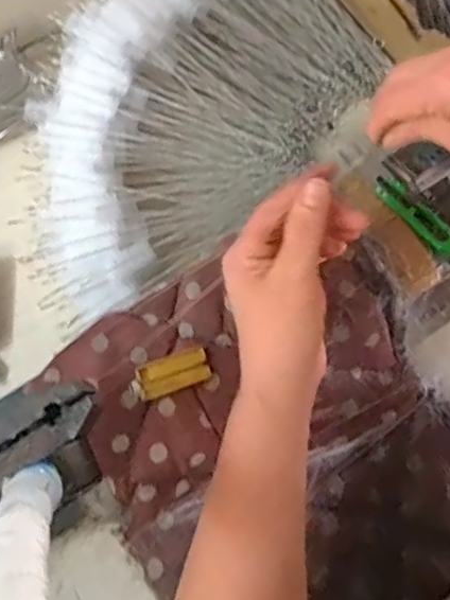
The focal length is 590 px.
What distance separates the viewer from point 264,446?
0.341 meters

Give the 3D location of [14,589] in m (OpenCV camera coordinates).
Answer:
(-0.075, 0.100, 0.243)

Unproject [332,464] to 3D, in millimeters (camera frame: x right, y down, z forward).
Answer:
(79, 114, 466)

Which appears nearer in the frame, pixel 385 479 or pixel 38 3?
pixel 385 479

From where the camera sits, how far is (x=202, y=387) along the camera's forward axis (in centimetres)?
43.6

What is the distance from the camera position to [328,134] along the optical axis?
0.538m

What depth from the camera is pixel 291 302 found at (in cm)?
33.5

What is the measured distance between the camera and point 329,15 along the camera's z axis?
0.517 meters

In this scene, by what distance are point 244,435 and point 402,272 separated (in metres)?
0.188

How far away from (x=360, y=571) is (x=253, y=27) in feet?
1.452

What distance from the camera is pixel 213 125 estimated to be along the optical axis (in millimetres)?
497

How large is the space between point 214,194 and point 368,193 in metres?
0.132

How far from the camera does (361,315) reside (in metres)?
0.439

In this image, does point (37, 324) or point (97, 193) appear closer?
point (97, 193)

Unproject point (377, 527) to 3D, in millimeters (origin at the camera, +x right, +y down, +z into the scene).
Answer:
(107, 152, 460)

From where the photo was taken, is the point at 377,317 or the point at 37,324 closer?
the point at 377,317

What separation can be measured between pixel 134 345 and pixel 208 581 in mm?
168

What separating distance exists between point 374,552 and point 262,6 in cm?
45.1

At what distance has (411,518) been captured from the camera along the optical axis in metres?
0.458

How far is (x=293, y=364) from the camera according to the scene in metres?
0.342

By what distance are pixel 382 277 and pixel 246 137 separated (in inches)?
6.72
